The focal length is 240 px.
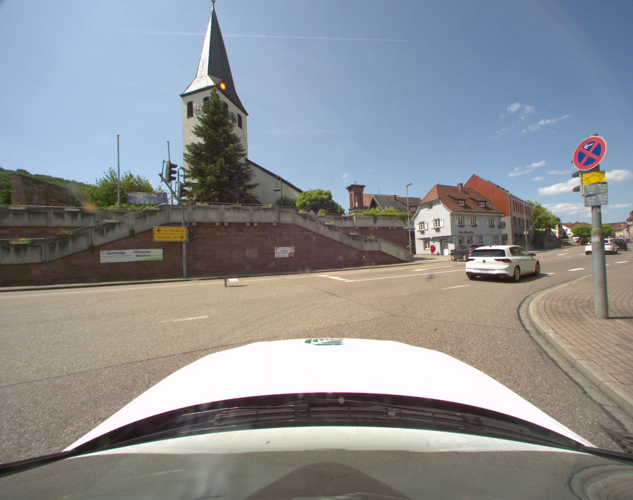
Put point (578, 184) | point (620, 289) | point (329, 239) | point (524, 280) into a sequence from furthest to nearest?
point (329, 239) > point (524, 280) > point (620, 289) > point (578, 184)

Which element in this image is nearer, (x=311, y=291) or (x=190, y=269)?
(x=311, y=291)

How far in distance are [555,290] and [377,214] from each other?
67.2 feet

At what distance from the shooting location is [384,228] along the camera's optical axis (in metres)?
27.6

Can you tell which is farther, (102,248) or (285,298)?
(102,248)

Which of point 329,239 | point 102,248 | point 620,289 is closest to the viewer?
point 620,289

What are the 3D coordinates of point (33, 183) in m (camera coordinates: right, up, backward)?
(-25.33, 5.62, -20.83)

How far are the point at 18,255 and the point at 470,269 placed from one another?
24.5m

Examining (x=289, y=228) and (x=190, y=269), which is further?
(x=289, y=228)

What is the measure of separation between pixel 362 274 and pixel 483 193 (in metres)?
40.9

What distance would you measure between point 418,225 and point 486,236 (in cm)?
905

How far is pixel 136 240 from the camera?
53.6ft

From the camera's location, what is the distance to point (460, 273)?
12.3 m

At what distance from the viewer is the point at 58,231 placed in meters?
16.9

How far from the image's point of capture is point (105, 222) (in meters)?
15.6

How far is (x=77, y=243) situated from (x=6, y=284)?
398 centimetres

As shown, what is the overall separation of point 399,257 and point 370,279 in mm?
14724

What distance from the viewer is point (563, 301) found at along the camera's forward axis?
5.71 metres

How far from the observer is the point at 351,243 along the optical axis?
22593mm

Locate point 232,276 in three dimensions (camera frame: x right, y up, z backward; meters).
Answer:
(-6.48, -1.98, -17.28)

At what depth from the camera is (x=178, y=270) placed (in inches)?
670

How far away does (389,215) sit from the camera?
90.2 feet

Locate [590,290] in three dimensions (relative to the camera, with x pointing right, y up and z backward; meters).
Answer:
(7.74, -1.20, -6.81)
